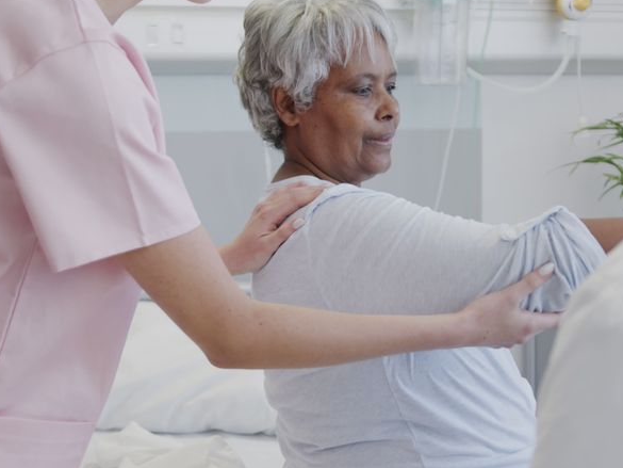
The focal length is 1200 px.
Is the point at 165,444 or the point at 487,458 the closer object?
the point at 487,458

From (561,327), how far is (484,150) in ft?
7.78

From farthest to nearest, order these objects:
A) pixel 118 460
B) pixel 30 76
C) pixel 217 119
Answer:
1. pixel 217 119
2. pixel 118 460
3. pixel 30 76

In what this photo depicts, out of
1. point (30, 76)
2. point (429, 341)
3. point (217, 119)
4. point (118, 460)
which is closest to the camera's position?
point (30, 76)

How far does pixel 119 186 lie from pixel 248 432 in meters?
1.68

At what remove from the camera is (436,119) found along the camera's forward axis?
115 inches

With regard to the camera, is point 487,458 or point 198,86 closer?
point 487,458

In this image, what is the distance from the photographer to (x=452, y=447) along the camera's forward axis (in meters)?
1.48

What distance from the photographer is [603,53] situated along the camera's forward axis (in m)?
3.08

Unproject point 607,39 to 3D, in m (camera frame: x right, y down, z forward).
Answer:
(0.77, -0.51, 3.09)

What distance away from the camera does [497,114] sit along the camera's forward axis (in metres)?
3.07

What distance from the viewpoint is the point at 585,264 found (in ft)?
4.57

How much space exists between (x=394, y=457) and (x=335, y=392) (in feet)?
0.36

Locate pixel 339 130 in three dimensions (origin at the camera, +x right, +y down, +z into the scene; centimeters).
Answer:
(4, -14, 168)

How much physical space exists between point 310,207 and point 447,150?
149 cm

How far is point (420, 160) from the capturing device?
9.65 ft

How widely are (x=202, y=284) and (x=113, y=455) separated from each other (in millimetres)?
1297

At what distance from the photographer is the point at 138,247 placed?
42.1 inches

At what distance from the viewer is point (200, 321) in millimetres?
1104

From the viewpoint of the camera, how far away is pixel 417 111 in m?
2.92

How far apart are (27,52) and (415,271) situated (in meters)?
0.55

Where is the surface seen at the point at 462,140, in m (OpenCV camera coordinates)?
(0.37, -0.23, 2.96)

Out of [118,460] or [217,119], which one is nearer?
[118,460]
